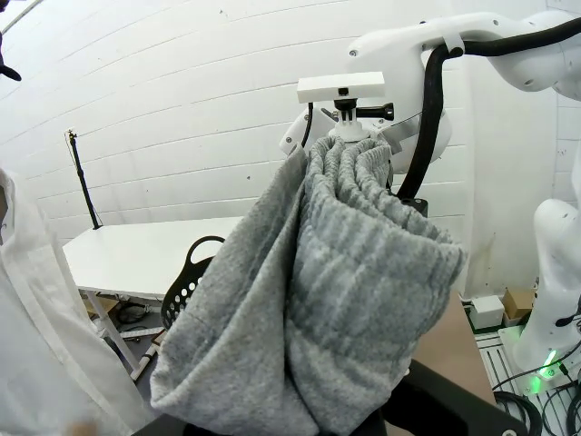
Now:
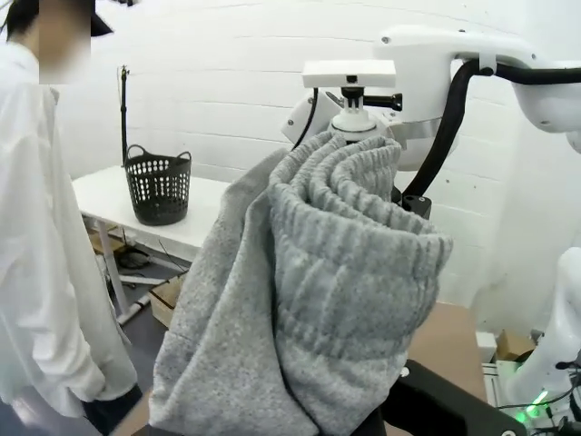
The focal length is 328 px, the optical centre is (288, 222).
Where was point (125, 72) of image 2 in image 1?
[73, 136]
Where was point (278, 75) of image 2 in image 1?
[218, 101]
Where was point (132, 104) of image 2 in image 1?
[88, 166]
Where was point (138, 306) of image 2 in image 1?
[147, 359]
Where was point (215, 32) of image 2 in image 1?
[148, 74]
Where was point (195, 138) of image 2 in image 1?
[156, 182]
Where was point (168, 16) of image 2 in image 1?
[100, 71]
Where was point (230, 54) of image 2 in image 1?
[168, 93]
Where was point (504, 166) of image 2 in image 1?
[463, 129]
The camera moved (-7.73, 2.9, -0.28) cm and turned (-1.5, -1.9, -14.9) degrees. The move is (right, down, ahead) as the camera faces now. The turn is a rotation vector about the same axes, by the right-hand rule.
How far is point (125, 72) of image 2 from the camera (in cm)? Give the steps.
Match in image 1: (73, 136)
Lens distortion: too large to triangulate
Estimated depth ≈ 146.8 cm
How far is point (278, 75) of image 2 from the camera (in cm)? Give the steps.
Match in image 1: (218, 101)
Lens distortion: too large to triangulate
Estimated depth ≈ 161.7 cm
